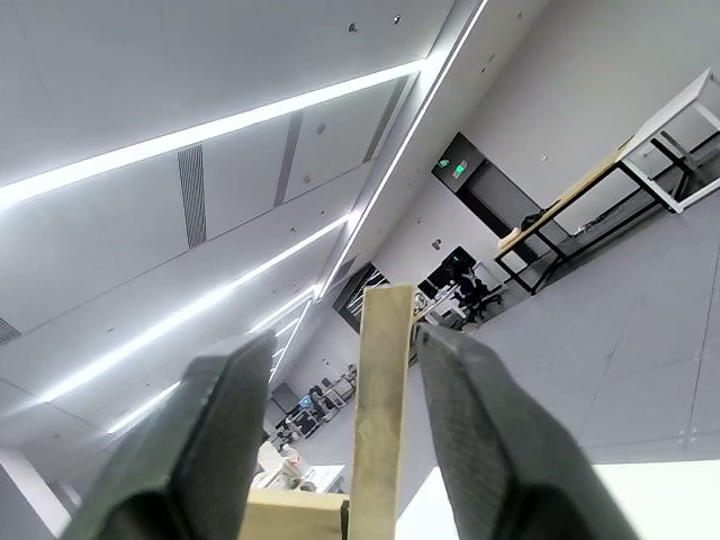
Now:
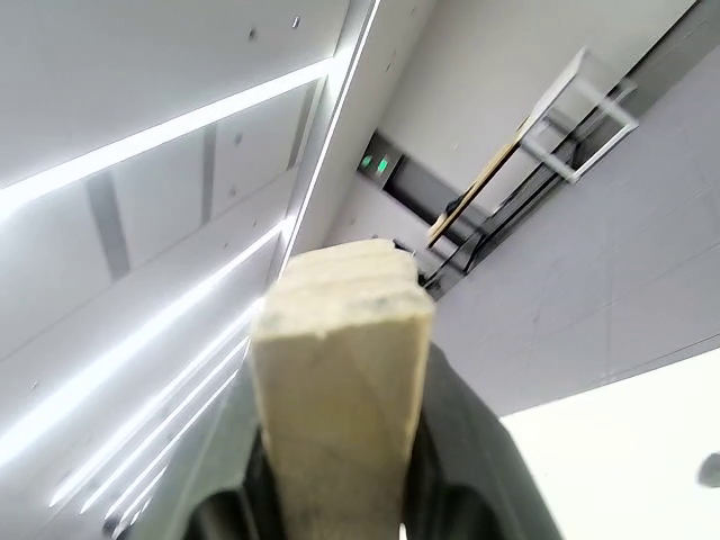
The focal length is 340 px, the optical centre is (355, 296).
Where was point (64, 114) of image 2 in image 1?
[171, 88]
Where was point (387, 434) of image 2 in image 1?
moved
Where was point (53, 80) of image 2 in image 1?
[165, 55]
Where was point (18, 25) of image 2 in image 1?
out of view
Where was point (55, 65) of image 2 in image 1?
[168, 41]
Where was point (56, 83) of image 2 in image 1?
[167, 58]
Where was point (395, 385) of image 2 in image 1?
moved
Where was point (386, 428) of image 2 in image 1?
moved
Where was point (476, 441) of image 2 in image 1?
on the gripper
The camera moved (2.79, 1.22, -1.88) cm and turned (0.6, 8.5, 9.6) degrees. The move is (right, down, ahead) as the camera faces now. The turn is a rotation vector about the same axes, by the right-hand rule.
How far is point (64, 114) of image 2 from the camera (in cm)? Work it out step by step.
In image 1: (171, 88)
Lens distortion: small
With the camera's turn undone = (171, 88) rotated by (-0.6, -8.5, -9.6) degrees = (64, 112)
Parallax in y = 112 - 114 = -2 px, too small to triangulate
Depth by eye ≈ 158.2 cm
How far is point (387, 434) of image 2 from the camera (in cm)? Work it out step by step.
In image 1: it moved, so can't triangulate
Depth by eye ≈ 6.0 cm
